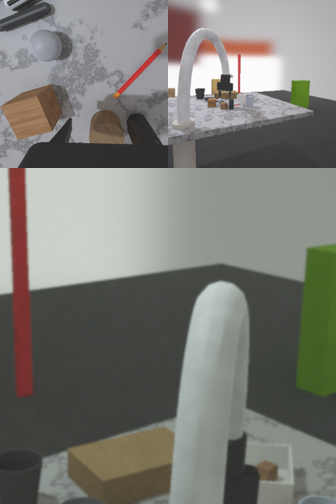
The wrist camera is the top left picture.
Looking at this photo, what's the depth of the screwdriver at (19, 18) in millimeters? No need to be exact. Digits only.
177
Which one is more in the foreground, the ball at (45, 45) or the pencil at (139, 71)?
ball
Not the pixel distance, the real one: how far is the cylinder at (106, 128) from the cube at (32, 112) in millimeters? No need to be exact. Digits only.
97
The surface at (96, 92) is how far from the camera in millimeters? No need to be exact. Digits only.
209
